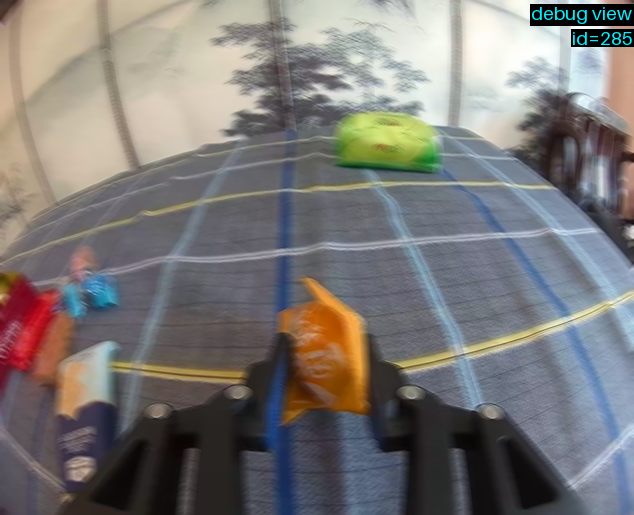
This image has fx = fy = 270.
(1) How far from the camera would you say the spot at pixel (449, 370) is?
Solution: It's roughly 0.130 m from the lens.
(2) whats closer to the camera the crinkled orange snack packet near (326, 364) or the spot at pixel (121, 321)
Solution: Closer: the crinkled orange snack packet near (326, 364)
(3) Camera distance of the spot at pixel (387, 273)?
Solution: Depth: 0.193 m.
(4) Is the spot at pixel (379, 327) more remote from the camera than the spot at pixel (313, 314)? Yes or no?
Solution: Yes.
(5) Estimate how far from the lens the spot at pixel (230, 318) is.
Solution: Roughly 0.173 m.
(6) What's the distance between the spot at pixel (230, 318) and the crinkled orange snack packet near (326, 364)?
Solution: Roughly 0.102 m in a straight line.
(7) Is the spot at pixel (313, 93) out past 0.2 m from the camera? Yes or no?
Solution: Yes.
